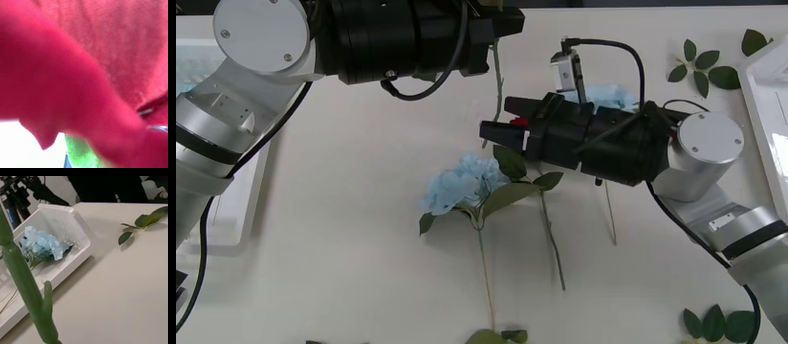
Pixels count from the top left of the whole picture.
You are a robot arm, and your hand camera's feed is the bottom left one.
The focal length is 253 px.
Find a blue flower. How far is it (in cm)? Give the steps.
Position in the image: (44, 247)
Edge pixels: (35, 266), (50, 234)
Size in the image = √((50 - 35)² + (266 - 234)²) = 35 px
True size ≈ 9.6 cm
Depth = focal length × true size / size in the image = 253 × 9.6 / 35 = 69.4 cm
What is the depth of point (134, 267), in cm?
46.6
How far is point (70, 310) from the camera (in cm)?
48.9
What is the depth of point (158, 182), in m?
2.379
